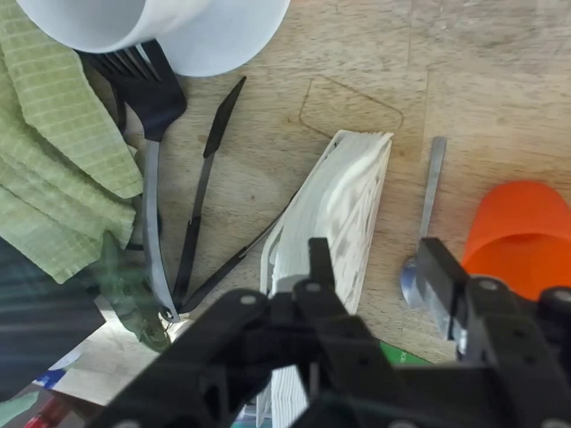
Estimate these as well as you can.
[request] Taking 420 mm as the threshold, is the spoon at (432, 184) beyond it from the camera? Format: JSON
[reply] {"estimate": false}
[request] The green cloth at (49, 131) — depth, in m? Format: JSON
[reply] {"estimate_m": 0.368}
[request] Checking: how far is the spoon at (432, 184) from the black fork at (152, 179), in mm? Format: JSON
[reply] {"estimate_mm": 241}
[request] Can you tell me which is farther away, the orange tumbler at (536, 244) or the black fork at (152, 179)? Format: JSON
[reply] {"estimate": "black fork"}
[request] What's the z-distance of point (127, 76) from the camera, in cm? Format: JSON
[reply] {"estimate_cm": 35.2}
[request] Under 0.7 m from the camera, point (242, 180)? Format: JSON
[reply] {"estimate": true}
